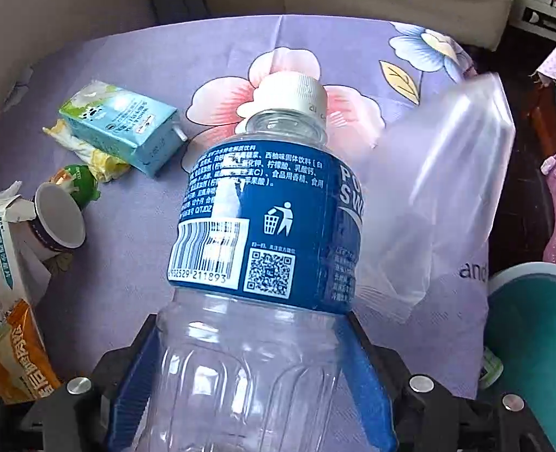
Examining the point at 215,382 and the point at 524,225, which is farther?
the point at 524,225

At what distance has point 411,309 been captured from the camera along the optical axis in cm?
19.1

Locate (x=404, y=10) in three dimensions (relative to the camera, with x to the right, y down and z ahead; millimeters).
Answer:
(347, -571, 710)

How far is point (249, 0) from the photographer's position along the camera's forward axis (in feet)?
2.515

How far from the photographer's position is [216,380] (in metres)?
0.079

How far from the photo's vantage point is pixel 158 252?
0.231 meters

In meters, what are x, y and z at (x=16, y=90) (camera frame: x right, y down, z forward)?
(-0.398, -0.216, 0.368)

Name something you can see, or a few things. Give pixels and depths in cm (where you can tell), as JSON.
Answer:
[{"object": "empty clear plastic bottle", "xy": [256, 299]}, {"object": "light blue milk carton", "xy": [125, 130], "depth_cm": 23.3}, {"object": "clear plastic bag", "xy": [435, 190]}, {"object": "lavender floral cloth", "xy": [311, 42], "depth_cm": 29.7}, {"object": "teal bin", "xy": [551, 354]}, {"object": "small yoghurt cup", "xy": [60, 223], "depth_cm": 22.1}]

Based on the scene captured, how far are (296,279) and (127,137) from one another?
201 mm

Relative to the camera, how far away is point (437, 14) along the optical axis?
2.280 feet

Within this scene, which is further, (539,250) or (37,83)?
(539,250)

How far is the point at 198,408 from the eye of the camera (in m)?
0.077

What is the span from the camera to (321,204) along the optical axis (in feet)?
0.307

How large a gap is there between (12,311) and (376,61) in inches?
14.39

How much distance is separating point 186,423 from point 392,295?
15.2 cm

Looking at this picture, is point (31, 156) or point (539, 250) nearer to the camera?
point (31, 156)

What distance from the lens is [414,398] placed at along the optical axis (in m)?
0.067
